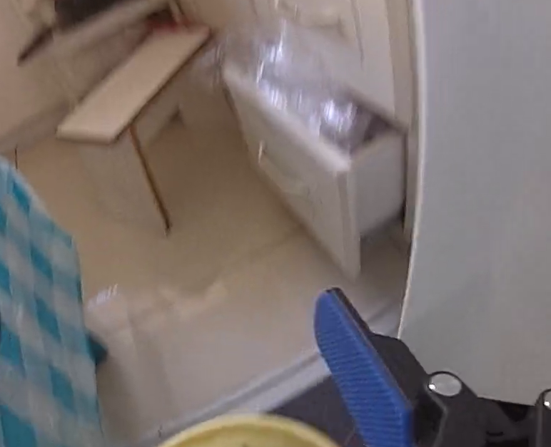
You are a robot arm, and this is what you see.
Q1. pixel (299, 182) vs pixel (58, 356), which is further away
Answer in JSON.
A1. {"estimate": "pixel (299, 182)"}

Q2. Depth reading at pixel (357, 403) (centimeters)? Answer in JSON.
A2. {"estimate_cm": 9.5}

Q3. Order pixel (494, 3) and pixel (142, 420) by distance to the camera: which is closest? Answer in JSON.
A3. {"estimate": "pixel (494, 3)"}

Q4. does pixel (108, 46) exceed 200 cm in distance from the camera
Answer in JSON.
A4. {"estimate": false}

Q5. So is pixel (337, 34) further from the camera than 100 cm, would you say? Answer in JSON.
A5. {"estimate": false}

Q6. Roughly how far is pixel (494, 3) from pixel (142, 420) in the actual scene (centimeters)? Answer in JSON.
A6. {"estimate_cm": 69.9}

